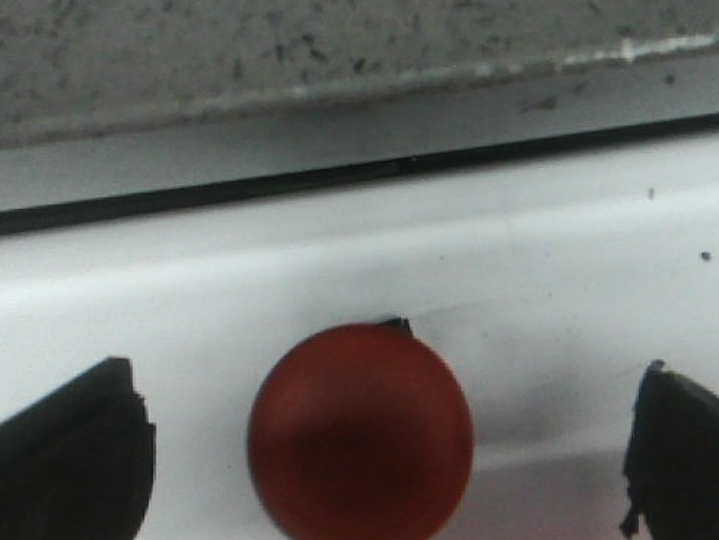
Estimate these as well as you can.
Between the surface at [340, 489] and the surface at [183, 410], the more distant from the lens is the surface at [183, 410].
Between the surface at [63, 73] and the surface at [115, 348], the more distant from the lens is the surface at [115, 348].
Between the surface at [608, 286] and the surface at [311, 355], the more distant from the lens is the surface at [608, 286].
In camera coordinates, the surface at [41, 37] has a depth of 0.115 m.
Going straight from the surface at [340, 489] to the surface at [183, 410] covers 0.089 m.
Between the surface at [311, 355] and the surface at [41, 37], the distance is 0.068 m.
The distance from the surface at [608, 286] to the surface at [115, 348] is 0.139 m.
